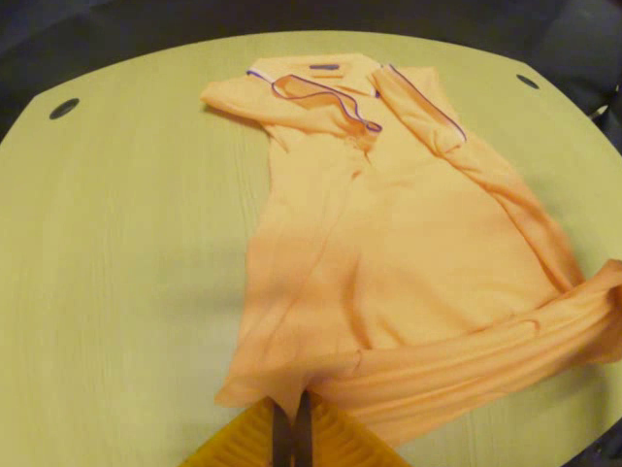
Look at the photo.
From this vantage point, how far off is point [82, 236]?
22.7 cm

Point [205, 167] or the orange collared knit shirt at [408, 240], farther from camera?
point [205, 167]

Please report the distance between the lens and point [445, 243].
23.6 cm

